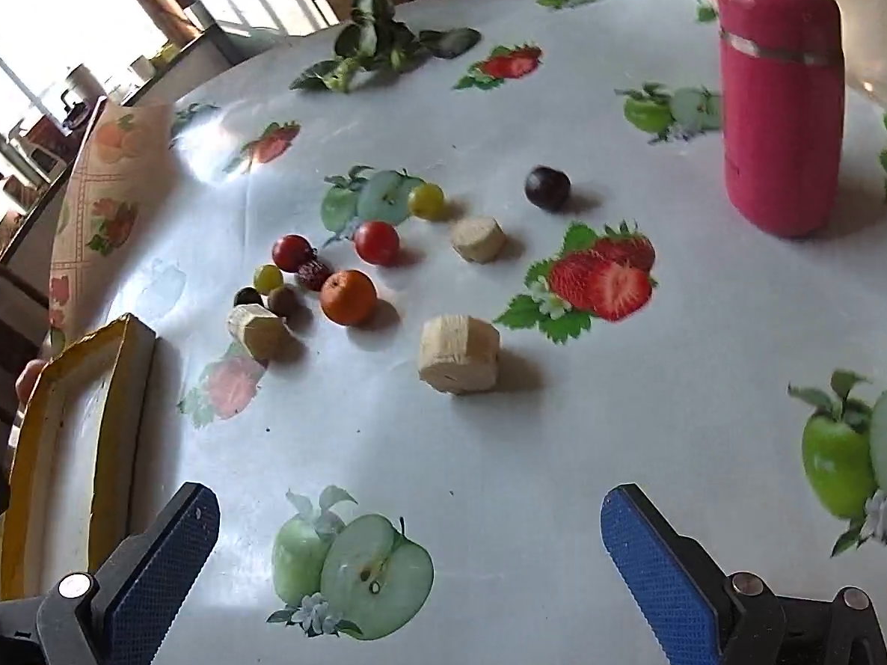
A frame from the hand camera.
- which one is shorter in length in real life, the apple at pixel (377, 577) or the orange at pixel (348, 293)?
- the orange
- What displacement of the apple at pixel (377, 577), in camera-frame left/right, up/down and forward/back, would make it coincide with the orange at pixel (348, 293)?
- 0.02 meters left, 0.14 meters up, 0.08 meters forward
